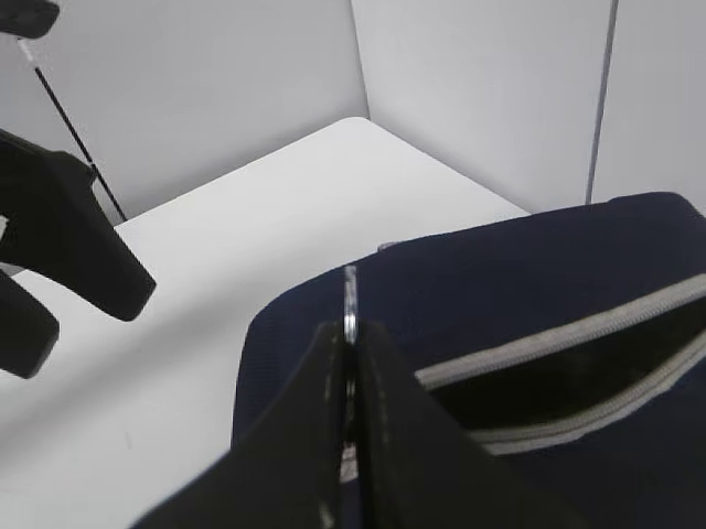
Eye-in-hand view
<question>If I'm looking through this camera, how far away is the surface at (222, 465)?
(A) 12.1 centimeters (B) 3.9 centimeters (C) 6.9 centimeters</question>
<answer>(C) 6.9 centimeters</answer>
<question>Work out how far the surface at (308, 453) is from the surface at (232, 67).
(A) 70.4 centimeters (B) 35.0 centimeters</question>
<answer>(A) 70.4 centimeters</answer>
<question>Need depth of the surface at (129, 153) from the camera.
(A) 13.4 centimeters (B) 23.3 centimeters (C) 40.4 centimeters (D) 70.1 centimeters</question>
<answer>(D) 70.1 centimeters</answer>
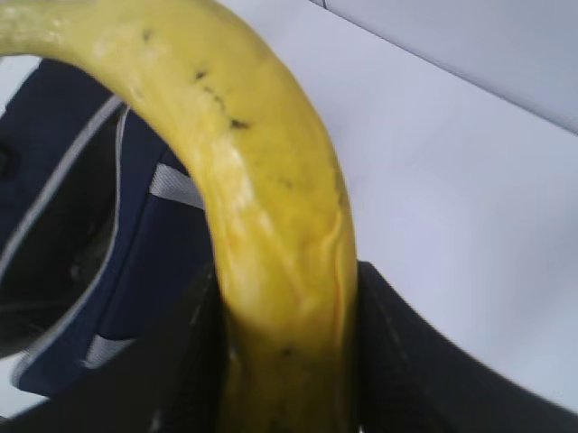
<question>If I'm looking through this camera, how far away is the surface at (361, 81)?
(A) 49.0 centimeters (B) 100.0 centimeters</question>
<answer>(A) 49.0 centimeters</answer>
<question>Work out how far the surface at (361, 81) is from the surface at (338, 51).
(A) 5.4 centimeters (B) 2.7 centimeters</question>
<answer>(A) 5.4 centimeters</answer>
<question>Need depth of the surface at (366, 24) from the camera.
(A) 51.4 centimeters (B) 25.2 centimeters</question>
<answer>(A) 51.4 centimeters</answer>
